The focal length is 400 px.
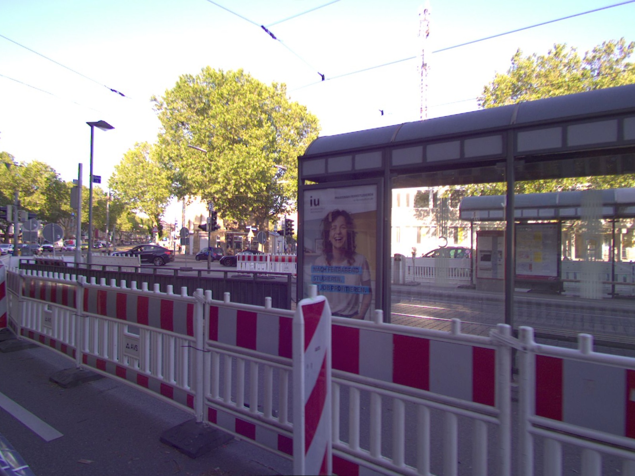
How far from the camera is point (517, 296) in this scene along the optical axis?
4.07m

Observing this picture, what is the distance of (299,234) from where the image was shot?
222 inches

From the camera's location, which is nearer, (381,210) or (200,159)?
(381,210)

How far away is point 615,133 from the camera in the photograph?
145 inches

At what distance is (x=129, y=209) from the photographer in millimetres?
66744

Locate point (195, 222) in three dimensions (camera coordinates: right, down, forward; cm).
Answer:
(-1840, -225, 5888)

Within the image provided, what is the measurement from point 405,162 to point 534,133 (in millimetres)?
1348

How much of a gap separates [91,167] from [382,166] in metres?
8.40

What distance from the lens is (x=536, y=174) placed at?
5337 millimetres

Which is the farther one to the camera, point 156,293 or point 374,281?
point 156,293

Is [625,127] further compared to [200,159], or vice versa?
[200,159]

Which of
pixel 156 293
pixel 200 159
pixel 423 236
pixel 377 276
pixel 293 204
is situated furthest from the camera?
pixel 293 204

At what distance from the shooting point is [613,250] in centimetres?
371

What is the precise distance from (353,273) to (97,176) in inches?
326

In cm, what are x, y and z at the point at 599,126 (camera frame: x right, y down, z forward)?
(259, -100, 375)

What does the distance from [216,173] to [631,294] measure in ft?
134

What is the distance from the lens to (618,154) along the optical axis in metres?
5.00

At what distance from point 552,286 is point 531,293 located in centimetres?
65

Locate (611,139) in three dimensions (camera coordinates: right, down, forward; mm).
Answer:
(2673, -872, 3715)

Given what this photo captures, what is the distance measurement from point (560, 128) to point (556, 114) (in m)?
0.14

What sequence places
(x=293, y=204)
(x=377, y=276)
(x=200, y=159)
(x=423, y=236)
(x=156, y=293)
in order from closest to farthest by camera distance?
(x=423, y=236)
(x=377, y=276)
(x=156, y=293)
(x=200, y=159)
(x=293, y=204)

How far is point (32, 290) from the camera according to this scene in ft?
17.2

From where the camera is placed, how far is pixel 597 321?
8643 millimetres
